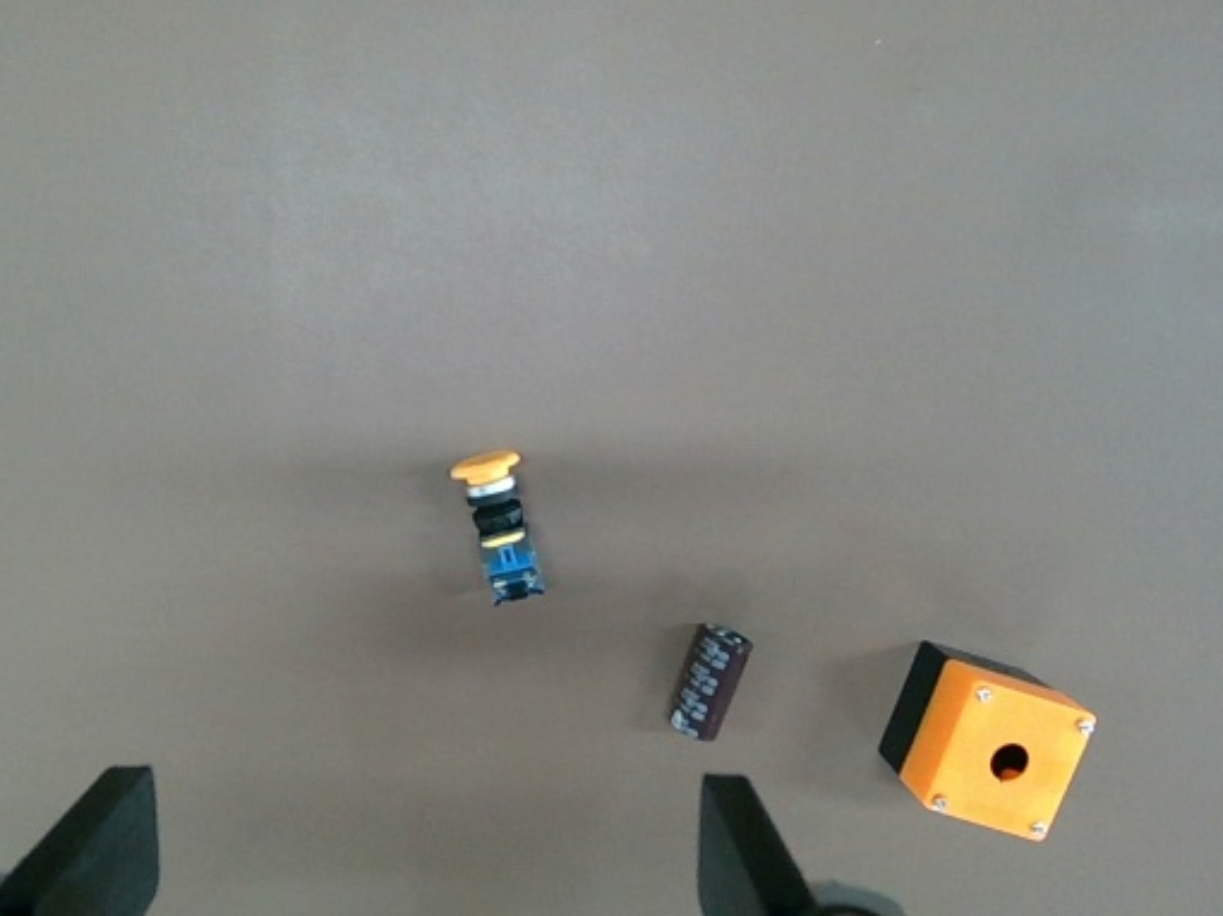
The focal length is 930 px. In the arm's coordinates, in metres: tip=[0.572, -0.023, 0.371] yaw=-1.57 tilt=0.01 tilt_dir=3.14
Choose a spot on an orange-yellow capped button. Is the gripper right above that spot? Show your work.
Orange-yellow capped button: at (497, 526)
Where the gripper would land: (471, 490)
Offset right in the image ≈ 0.014 m
Offset up in the image ≈ -0.020 m
Image right, in the arm's axes = (cos(yaw), sin(yaw)) = (cos(-1.57), sin(-1.57)) = (0.001, -1.000)
Image up, in the arm's axes = (-sin(yaw), cos(yaw)) = (1.000, 0.001)
Move = offset right · image right + offset up · image up = 0.014 · (0.001, -1.000) + (-0.020) · (1.000, 0.001) = (-0.020, -0.014) m
New position = tip + move = (0.572, -0.023) + (-0.020, -0.014) = (0.552, -0.037) m
Distance to move = √((-0.020)² + (-0.014)²) = 0.024 m
Lined up (within 0.02 m)? 0.024 ≥ 0.02, so no
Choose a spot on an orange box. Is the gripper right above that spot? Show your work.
Orange box: at (986, 739)
Where the gripper would land: (471, 490)
Offset right in the image ≈ 0.274 m
Offset up in the image ≈ -0.133 m
Image right, in the arm's axes = (cos(yaw), sin(yaw)) = (cos(-1.57), sin(-1.57)) = (0.001, -1.000)
Image up, in the arm's axes = (-sin(yaw), cos(yaw)) = (1.000, 0.001)
Move = offset right · image right + offset up · image up = 0.274 · (0.001, -1.000) + (-0.133) · (1.000, 0.001) = (-0.133, -0.274) m
New position = tip + move = (0.572, -0.023) + (-0.133, -0.274) = (0.439, -0.297) m
Distance to move = √((-0.133)² + (-0.274)²) = 0.305 m
Lined up (within 0.02 m)? 0.305 ≥ 0.02, so no
